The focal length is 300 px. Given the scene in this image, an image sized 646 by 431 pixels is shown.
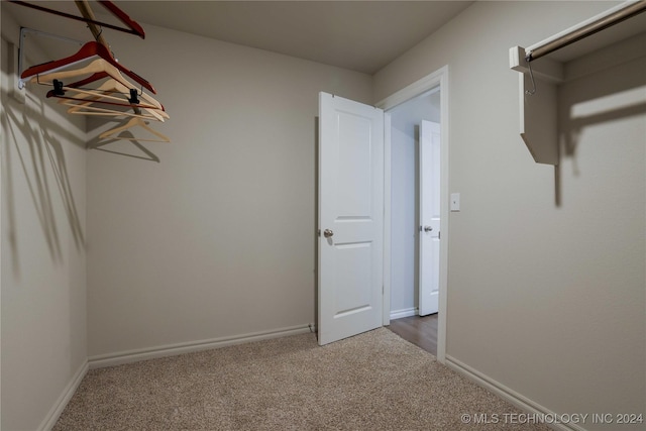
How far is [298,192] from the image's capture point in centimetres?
264

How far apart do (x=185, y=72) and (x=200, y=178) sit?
80 centimetres

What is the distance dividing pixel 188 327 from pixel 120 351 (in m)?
0.44

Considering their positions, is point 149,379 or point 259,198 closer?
point 149,379

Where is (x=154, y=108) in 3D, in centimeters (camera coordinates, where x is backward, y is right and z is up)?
(-153, -87, 55)

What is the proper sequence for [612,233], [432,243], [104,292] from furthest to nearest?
1. [432,243]
2. [104,292]
3. [612,233]

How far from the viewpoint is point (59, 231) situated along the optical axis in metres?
1.63

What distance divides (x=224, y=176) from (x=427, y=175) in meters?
2.04

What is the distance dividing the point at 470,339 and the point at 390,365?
566mm

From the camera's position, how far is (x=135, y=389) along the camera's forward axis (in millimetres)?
1799

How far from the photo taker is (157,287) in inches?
86.4

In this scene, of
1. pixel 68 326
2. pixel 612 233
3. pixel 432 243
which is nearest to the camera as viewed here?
pixel 612 233

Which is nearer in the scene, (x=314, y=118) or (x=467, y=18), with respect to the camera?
(x=467, y=18)

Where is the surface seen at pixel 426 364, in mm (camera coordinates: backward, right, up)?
(-2094, 727, -1049)

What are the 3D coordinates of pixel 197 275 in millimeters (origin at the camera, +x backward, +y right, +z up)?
(-2297, -968, -459)

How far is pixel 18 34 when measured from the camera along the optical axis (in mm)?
1321

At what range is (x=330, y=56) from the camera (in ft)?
8.48

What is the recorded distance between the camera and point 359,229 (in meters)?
2.61

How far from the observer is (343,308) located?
2.52 metres

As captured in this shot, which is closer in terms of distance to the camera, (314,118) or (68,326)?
(68,326)

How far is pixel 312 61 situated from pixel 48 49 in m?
1.82

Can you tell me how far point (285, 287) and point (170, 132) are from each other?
1527 millimetres

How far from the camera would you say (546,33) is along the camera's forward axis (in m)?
1.51
